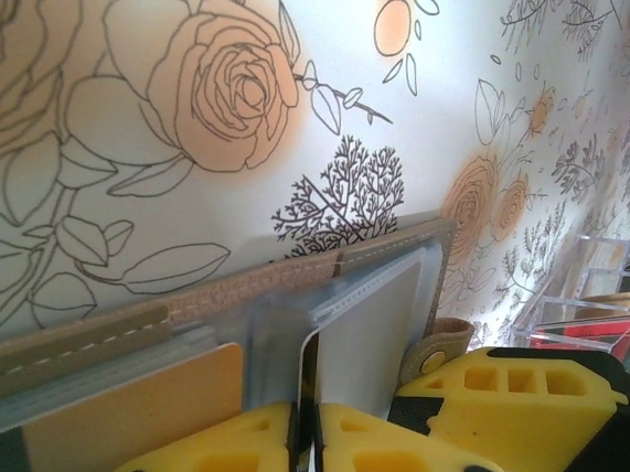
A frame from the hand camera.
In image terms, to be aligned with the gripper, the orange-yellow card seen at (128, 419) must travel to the right.
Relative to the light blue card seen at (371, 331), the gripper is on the left.
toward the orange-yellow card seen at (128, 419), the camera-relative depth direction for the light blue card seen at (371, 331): closer
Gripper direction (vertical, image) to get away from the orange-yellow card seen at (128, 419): down.
